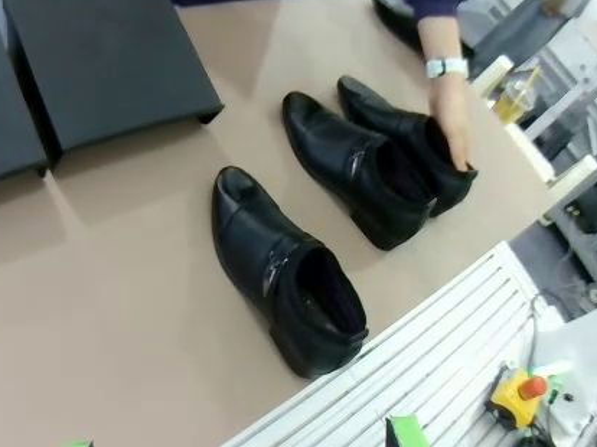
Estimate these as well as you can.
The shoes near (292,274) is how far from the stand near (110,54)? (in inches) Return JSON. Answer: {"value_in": 13.3}
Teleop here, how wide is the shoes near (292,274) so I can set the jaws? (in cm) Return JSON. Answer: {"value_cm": 10.5}
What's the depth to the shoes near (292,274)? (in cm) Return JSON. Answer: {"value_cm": 52.2}
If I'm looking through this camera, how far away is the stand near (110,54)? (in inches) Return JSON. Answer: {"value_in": 22.1}
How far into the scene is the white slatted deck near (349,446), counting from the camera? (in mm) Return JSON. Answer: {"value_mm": 718}
